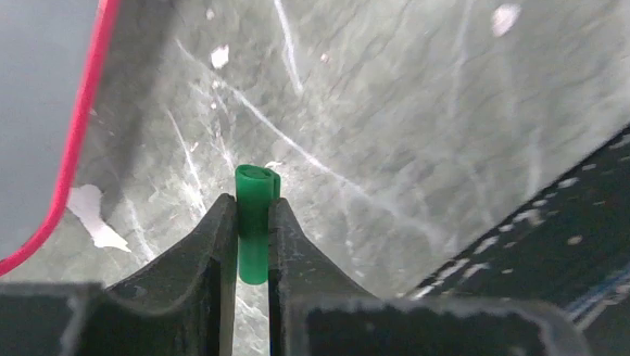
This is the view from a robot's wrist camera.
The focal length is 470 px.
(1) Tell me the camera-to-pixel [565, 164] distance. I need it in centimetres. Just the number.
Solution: 20.5
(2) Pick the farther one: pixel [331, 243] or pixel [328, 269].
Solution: pixel [331, 243]
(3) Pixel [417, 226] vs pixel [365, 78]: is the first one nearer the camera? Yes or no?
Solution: no
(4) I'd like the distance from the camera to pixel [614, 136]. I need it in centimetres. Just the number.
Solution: 20.3
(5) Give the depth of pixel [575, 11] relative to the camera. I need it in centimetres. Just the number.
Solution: 17.9
